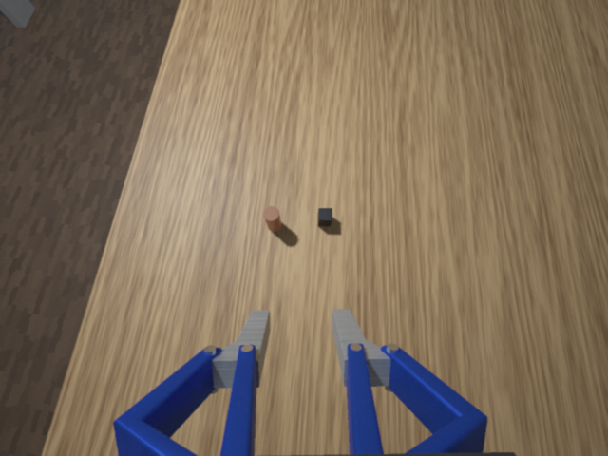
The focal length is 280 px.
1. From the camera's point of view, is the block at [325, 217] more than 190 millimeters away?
yes
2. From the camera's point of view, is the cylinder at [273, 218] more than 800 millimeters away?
no
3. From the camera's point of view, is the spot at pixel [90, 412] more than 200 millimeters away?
yes
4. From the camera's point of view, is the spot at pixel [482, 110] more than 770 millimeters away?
no
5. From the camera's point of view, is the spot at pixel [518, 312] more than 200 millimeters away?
yes
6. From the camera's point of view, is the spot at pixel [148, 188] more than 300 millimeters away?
yes
